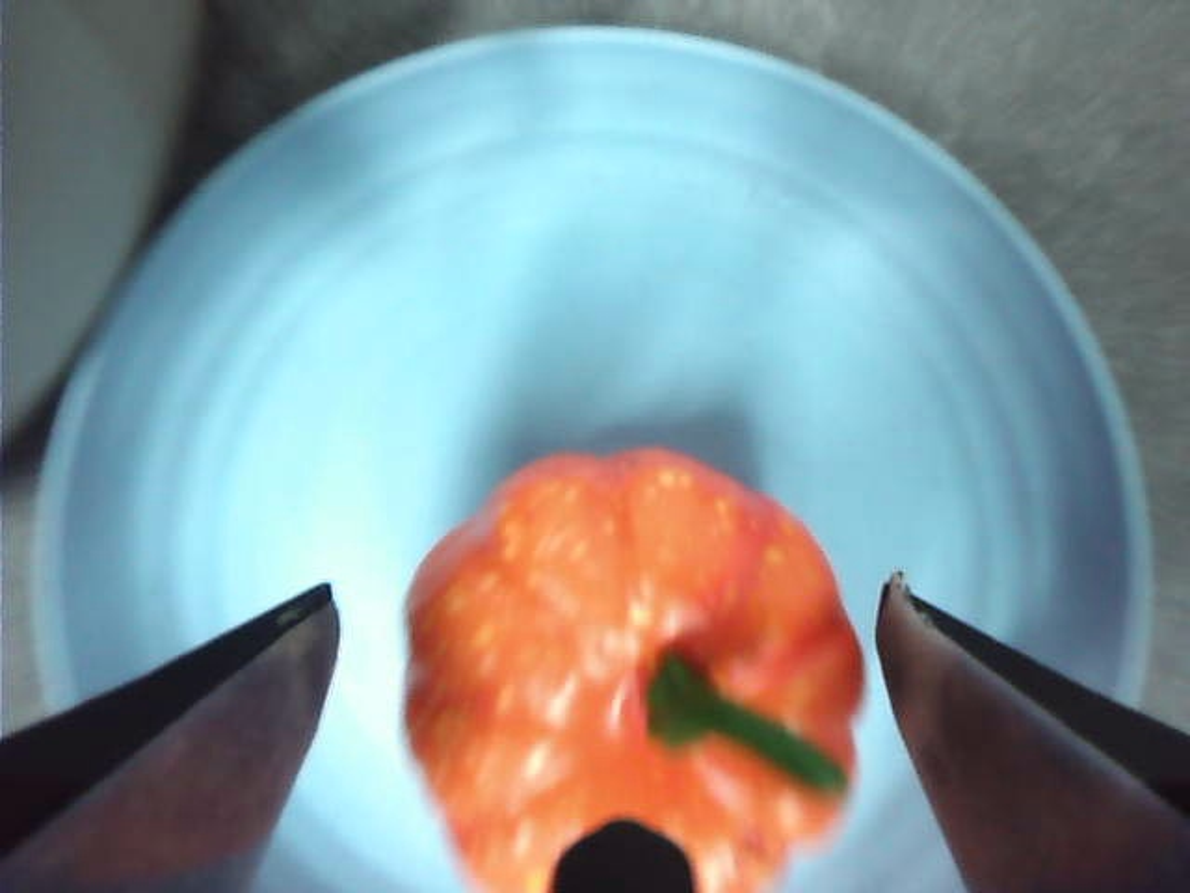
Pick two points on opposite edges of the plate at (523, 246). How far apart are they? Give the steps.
Physical span: about 20.0 cm
Edges: (49, 460), (1135, 460)
Span in the image = 1135 - 49 = 1086 px
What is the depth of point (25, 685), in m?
0.18
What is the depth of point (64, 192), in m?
0.12
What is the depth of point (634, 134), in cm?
16.6
